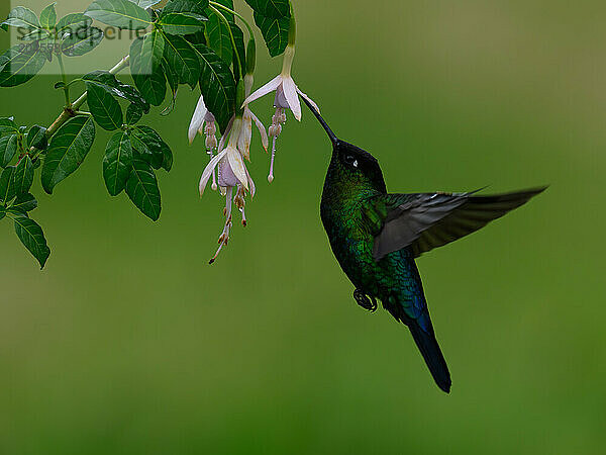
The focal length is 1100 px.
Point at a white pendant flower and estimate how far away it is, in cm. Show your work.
Pixel: (229, 178)
Endpoints: (211, 263), (233, 118)
Apparent span = √((233 − 211)² + (263 − 118)²) = 147 px
Actual span ≈ 5.0 cm
Depth = focal length × actual span / apparent span = 1100 × 5.0 / 147 = 37.4 cm
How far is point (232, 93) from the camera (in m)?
0.370
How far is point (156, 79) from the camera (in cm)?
35.7
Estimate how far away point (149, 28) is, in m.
0.354
